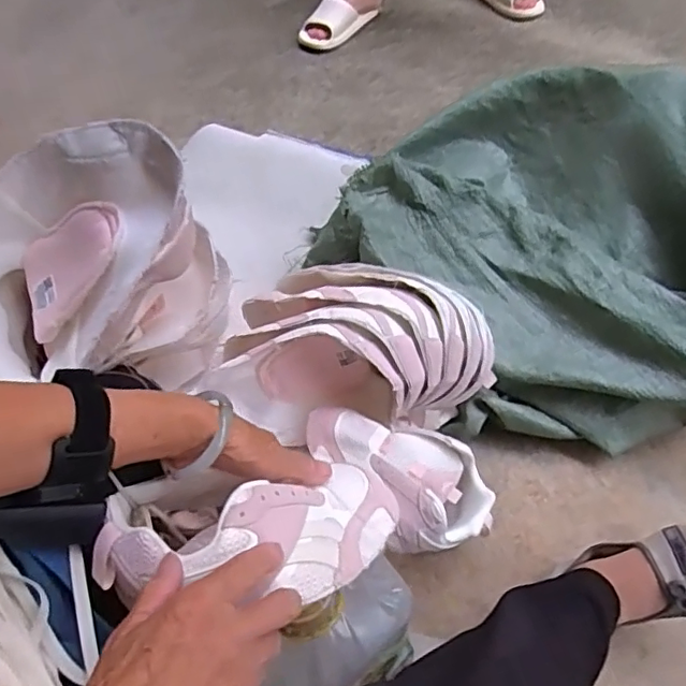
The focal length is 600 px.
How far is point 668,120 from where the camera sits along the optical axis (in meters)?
0.803

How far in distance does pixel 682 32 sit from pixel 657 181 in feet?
3.251

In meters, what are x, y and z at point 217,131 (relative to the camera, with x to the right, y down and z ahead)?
(-0.262, -0.442, 1.270)

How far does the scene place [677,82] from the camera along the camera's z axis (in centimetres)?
79.6

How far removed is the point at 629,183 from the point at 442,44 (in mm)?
895

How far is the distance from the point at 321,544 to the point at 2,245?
1.125ft

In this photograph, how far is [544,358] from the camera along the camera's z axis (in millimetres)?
775

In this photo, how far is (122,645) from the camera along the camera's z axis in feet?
0.976

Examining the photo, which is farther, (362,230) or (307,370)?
(362,230)

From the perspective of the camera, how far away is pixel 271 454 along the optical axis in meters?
0.442

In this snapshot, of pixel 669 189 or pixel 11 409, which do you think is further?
pixel 669 189

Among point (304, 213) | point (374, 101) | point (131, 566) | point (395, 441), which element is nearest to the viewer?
point (131, 566)

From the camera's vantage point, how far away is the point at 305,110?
1.387m

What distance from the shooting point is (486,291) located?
0.840 meters

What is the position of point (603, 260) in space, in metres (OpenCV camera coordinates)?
(0.358, -0.113, 0.825)

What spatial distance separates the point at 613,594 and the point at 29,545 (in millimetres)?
541

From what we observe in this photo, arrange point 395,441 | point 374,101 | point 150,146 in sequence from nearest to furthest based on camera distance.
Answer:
1. point 150,146
2. point 395,441
3. point 374,101

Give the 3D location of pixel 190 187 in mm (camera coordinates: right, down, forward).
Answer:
(-279, -284, 1109)

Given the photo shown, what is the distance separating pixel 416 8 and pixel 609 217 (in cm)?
110.0

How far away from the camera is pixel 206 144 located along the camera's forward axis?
1226 mm

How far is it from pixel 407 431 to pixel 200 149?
806 mm

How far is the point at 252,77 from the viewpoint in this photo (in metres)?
1.378

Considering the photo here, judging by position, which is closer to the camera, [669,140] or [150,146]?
[150,146]
